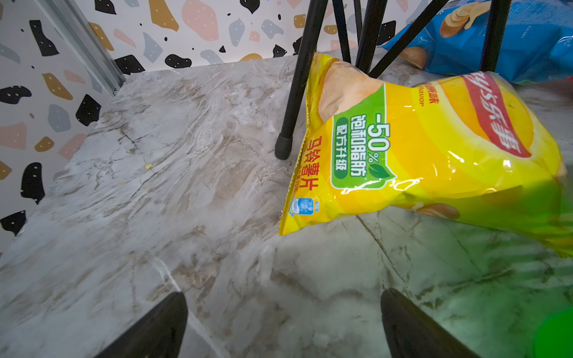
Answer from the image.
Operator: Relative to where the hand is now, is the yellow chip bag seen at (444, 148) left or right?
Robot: Right, no doubt.
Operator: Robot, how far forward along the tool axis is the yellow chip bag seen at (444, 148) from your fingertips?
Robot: It's 4.9 cm.
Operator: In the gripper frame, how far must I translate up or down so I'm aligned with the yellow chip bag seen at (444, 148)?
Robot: You'd move 5.4 cm up.
